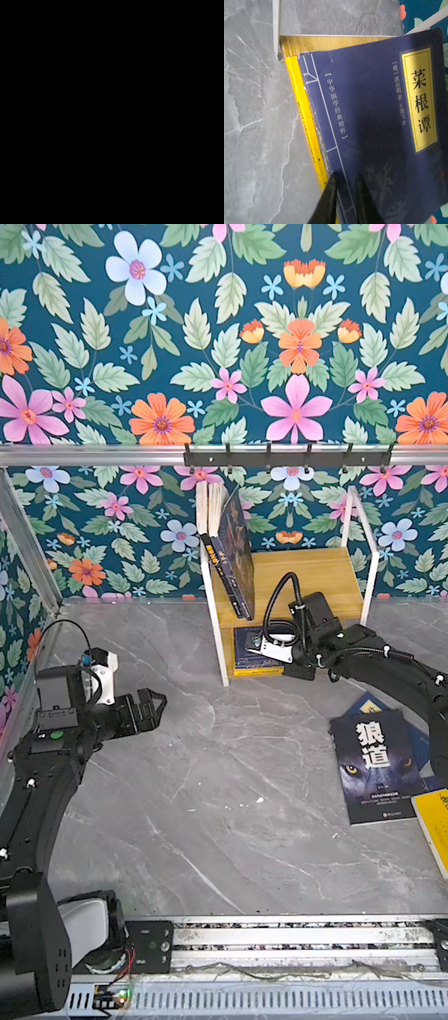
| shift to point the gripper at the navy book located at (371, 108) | Right: 0.023 m, then up: 0.040 m. |
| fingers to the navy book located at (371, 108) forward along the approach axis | 0.031 m. |
